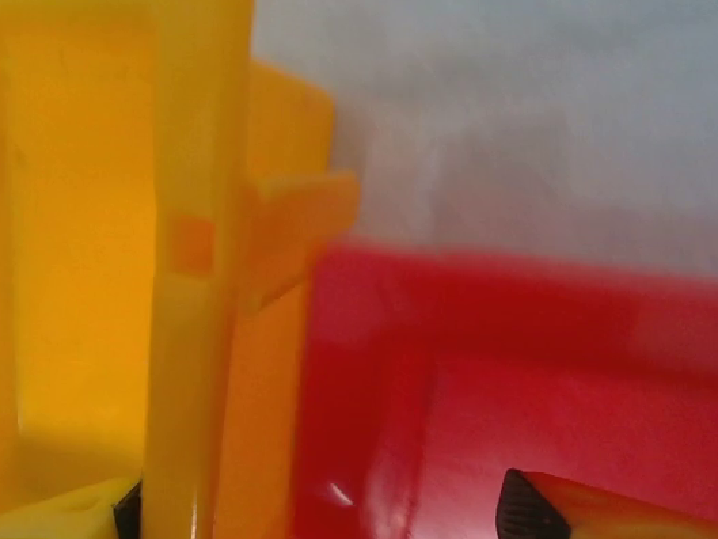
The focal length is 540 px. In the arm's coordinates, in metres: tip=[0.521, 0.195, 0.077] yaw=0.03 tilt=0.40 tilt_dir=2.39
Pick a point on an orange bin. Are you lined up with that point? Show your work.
Orange bin: pixel (198, 380)
Where the gripper would land: (383, 400)
Error right in the picture ≈ -0.011 m
Error up in the picture ≈ 0.028 m
Picture right, in the arm's axes = (cos(yaw), sin(yaw)) = (cos(0.03), sin(0.03)) = (1.000, 0.030)
Picture up, in the arm's axes = (-sin(yaw), cos(yaw)) = (-0.030, 1.000)
Move = error right × picture right + error up × picture up = -0.011 × (1.000, 0.030) + 0.028 × (-0.030, 1.000) = (-0.012, 0.028) m
New position = tip + move = (0.521, 0.195) + (-0.012, 0.028) = (0.509, 0.223) m
Distance to move = √((-0.012)² + 0.028²) = 0.030 m
Lined up (within 0.02 m)? 0.030 ≥ 0.02, so no
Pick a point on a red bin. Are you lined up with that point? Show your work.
Red bin: pixel (477, 394)
Where the gripper would land: (383, 400)
Error right in the picture ≈ 0.024 m
Error up in the picture ≈ 0.003 m
Picture right, in the arm's axes = (cos(yaw), sin(yaw)) = (cos(0.03), sin(0.03)) = (1.000, 0.030)
Picture up, in the arm's axes = (-sin(yaw), cos(yaw)) = (-0.030, 1.000)
Move = error right × picture right + error up × picture up = 0.024 × (1.000, 0.030) + 0.003 × (-0.030, 1.000) = (0.024, 0.004) m
New position = tip + move = (0.521, 0.195) + (0.024, 0.004) = (0.545, 0.199) m
Distance to move = √(0.024² + 0.004²) = 0.024 m
Lined up (within 0.02 m)? 0.024 ≥ 0.02, so no
